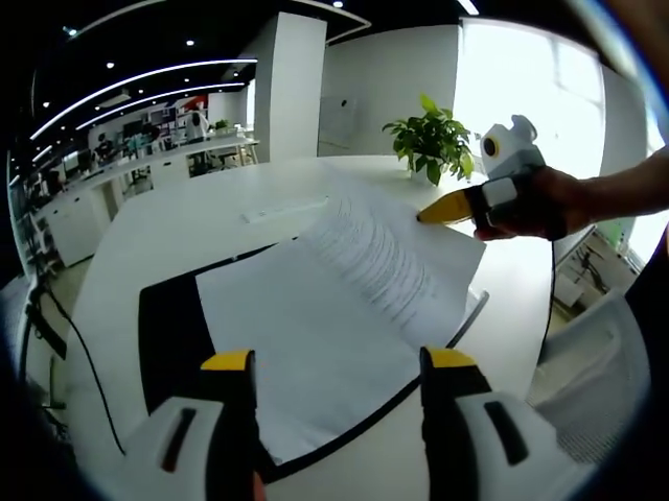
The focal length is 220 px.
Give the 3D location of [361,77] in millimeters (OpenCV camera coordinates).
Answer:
(347, -2553, 2502)

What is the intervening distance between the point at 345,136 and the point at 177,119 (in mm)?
3566

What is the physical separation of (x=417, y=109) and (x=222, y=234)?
9.002 feet

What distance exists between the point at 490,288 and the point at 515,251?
0.244 m

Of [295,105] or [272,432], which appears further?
[295,105]

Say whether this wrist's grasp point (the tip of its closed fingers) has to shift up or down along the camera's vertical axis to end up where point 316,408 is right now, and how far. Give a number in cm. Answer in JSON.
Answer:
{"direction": "down", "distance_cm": 8.7}

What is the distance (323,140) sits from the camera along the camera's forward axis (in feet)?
11.208

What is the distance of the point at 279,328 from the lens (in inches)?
9.40

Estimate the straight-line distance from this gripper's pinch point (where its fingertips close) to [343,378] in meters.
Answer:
0.102

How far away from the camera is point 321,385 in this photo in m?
0.185

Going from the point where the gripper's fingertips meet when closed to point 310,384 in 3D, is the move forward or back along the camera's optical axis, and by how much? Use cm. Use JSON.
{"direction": "forward", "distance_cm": 6.9}

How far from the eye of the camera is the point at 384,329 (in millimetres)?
243

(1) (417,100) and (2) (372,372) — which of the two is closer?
(2) (372,372)

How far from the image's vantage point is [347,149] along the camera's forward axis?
3202 mm

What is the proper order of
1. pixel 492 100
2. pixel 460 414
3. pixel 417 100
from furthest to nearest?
1. pixel 417 100
2. pixel 492 100
3. pixel 460 414

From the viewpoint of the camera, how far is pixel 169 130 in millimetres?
3023

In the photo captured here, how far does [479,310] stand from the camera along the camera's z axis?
0.278m

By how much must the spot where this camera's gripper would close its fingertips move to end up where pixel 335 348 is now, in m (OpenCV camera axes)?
(-0.006, 0.046, 0.105)

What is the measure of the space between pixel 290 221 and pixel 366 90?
3095mm

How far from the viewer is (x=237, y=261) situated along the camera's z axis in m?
0.336

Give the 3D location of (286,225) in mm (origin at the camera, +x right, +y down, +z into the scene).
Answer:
(-106, -52, 453)

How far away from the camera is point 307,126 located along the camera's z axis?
267.3 cm

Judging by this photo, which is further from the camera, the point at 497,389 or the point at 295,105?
the point at 295,105

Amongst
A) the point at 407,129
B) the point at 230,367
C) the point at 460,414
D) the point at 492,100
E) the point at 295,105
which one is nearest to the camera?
the point at 460,414

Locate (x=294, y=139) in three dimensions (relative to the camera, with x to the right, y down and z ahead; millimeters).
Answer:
(-581, -1497, 2654)

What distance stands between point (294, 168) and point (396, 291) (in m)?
0.777

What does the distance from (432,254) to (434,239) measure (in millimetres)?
14
